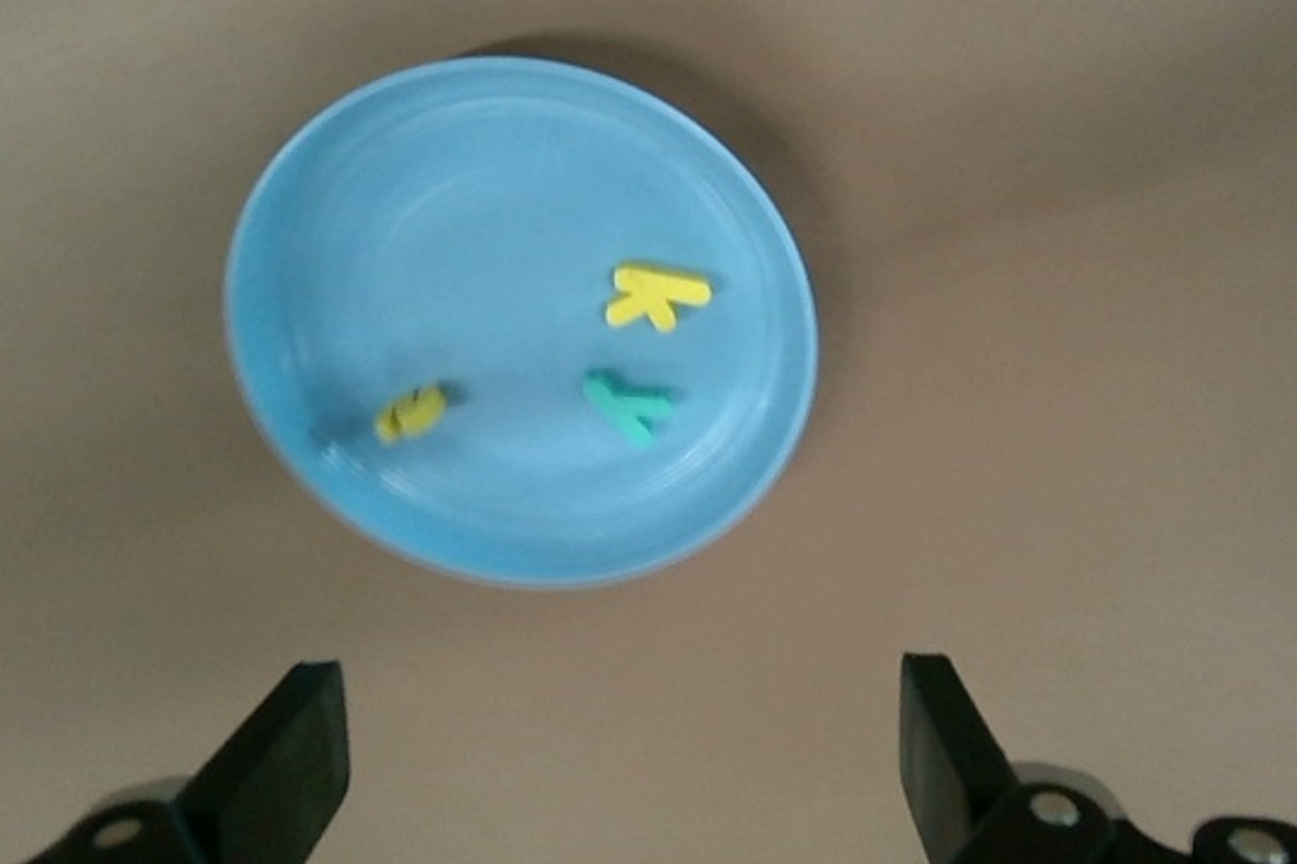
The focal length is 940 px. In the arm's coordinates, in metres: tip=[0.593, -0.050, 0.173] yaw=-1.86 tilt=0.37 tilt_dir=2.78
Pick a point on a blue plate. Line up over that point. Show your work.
Blue plate: at (434, 238)
Going straight down, the gripper lands at: (668, 278)
Offset right in the image ≈ -0.079 m
Offset up in the image ≈ 0.014 m
Image right, in the arm's axes = (cos(yaw), sin(yaw)) = (cos(-1.86), sin(-1.86)) = (-0.285, -0.958)
Image up, in the arm's axes = (-sin(yaw), cos(yaw)) = (0.958, -0.285)
Move = offset right * image right + offset up * image up = -0.079 * (-0.285, -0.958) + 0.014 * (0.958, -0.285) = (0.036, 0.072) m
Target = tip + move = (0.593, -0.050) + (0.036, 0.072) = (0.629, 0.022) m
Length of the move = sqrt(0.036^2 + 0.072^2) = 0.080 m
Already lined up (within 0.02 m)? 0.080 >= 0.02, so no
